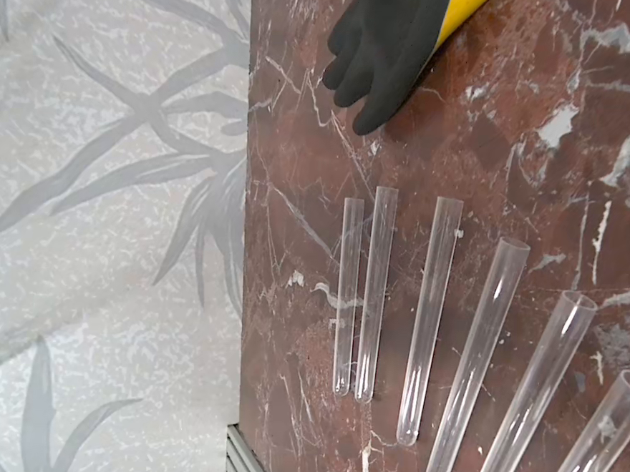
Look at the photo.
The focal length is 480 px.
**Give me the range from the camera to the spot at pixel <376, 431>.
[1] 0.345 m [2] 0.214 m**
[1] 0.345 m

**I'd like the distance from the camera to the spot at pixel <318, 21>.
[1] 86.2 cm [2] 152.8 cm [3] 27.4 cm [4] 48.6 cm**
[4] 48.6 cm

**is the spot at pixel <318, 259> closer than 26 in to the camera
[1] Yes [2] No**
[1] Yes

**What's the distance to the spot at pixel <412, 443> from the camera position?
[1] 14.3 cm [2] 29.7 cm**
[2] 29.7 cm

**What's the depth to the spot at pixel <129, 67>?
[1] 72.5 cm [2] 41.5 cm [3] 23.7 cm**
[1] 72.5 cm

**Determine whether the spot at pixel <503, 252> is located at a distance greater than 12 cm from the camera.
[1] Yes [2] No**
[1] Yes

